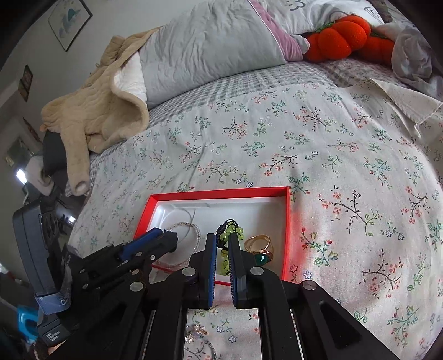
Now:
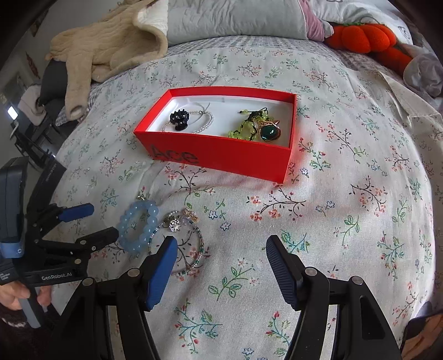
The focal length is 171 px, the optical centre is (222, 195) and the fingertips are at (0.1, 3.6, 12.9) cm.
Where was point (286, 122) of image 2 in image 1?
[279, 230]
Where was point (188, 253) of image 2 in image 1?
[203, 359]
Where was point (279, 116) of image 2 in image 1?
[271, 222]
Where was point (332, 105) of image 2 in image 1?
[334, 160]
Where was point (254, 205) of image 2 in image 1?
[257, 320]
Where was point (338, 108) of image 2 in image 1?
[341, 161]
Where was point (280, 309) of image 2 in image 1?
out of view
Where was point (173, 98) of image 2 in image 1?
[158, 203]
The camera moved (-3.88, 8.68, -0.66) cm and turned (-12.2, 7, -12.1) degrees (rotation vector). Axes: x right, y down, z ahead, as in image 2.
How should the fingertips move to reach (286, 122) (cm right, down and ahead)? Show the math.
In image 1: (279, 230)
Lens distortion: too large to triangulate
Estimated depth ≈ 15.9 cm
Right of the camera ≈ 6.7 cm
Down from the camera ≈ -7.6 cm
From the fingertips = (right, down, depth) - fingertips = (6.7, -7.6, 15.9) - (0.1, 3.6, 12.9) = (6.6, -11.2, 3.0) cm
Between the fingers? no
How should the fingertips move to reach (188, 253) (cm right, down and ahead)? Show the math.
In image 1: (203, 359)
Lens distortion: too large to triangulate
Estimated depth ≈ 15.8 cm
Right of the camera ≈ -3.3 cm
Down from the camera ≈ 5.7 cm
From the fingertips = (right, down, depth) - fingertips = (-3.3, 5.7, 15.8) - (0.1, 3.6, 12.9) = (-3.4, 2.1, 2.9) cm
Between the fingers? no
